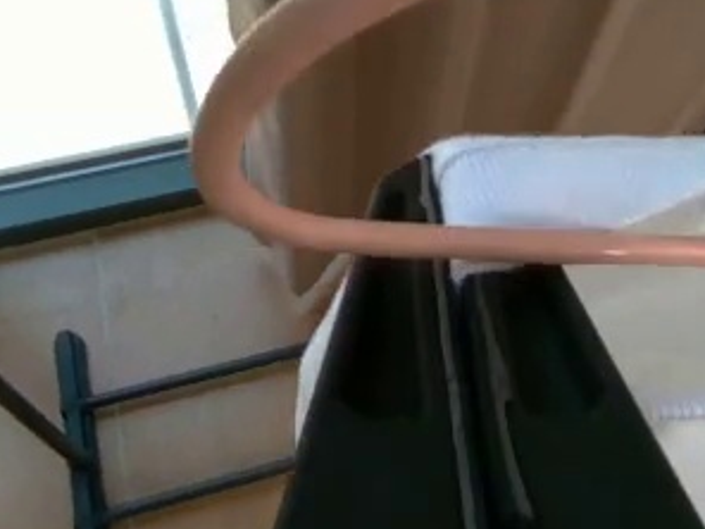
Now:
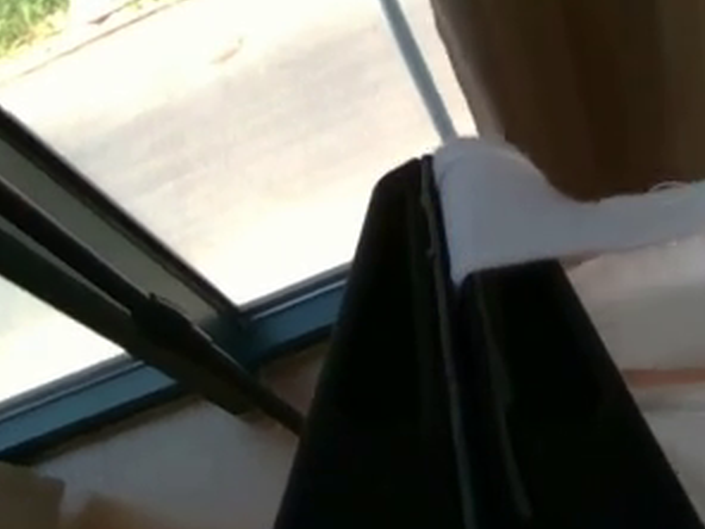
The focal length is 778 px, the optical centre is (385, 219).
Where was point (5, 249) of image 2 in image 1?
out of view
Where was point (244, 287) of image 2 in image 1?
out of view
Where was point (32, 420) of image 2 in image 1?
out of view
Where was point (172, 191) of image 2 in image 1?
out of view
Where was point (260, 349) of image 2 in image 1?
out of view
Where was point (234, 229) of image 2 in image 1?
out of view
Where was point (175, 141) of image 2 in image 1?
out of view
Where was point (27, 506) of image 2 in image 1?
out of view
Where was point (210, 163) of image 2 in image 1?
out of view
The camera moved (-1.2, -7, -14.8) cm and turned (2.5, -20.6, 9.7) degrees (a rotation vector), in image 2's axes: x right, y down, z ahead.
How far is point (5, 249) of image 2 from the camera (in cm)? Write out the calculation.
Same point in image 1: out of view, so can't triangulate
Estimated depth ≈ 53.3 cm
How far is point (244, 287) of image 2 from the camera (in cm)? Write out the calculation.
Same point in image 1: out of view, so can't triangulate
Estimated depth ≈ 150.9 cm
